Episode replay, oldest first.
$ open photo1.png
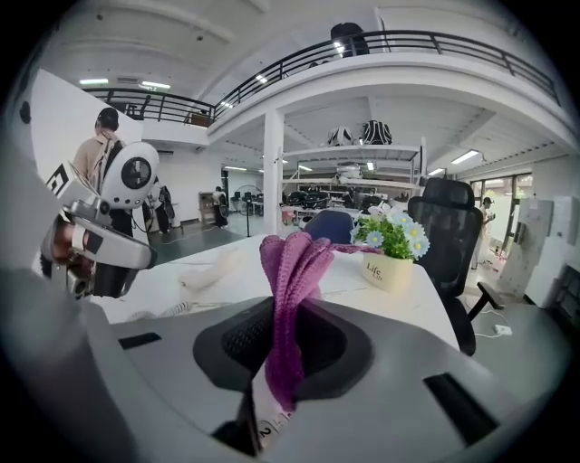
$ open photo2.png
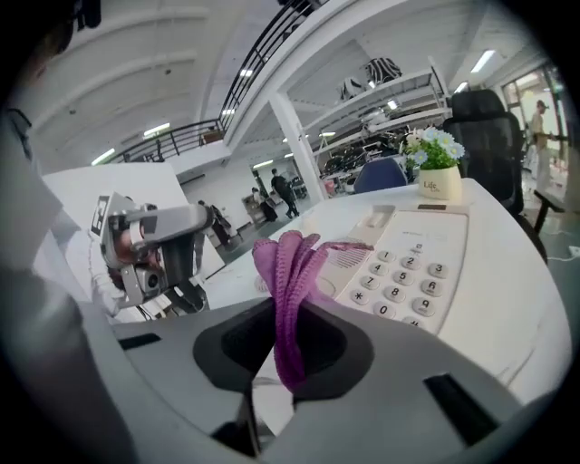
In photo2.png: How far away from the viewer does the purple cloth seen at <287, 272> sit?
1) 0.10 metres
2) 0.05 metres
1
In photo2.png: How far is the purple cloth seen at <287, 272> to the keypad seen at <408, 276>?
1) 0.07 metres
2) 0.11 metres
2
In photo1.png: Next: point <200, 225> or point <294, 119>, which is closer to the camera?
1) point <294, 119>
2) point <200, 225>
1
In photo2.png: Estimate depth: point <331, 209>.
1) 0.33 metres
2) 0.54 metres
2
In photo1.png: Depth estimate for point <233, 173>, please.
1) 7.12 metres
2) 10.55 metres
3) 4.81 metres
3
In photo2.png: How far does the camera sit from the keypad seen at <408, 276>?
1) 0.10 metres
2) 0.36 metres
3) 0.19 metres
1
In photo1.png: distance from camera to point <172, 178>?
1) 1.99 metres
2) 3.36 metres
2
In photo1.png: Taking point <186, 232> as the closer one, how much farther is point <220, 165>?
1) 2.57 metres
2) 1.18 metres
2
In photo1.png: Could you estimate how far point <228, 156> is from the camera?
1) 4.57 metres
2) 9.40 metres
1
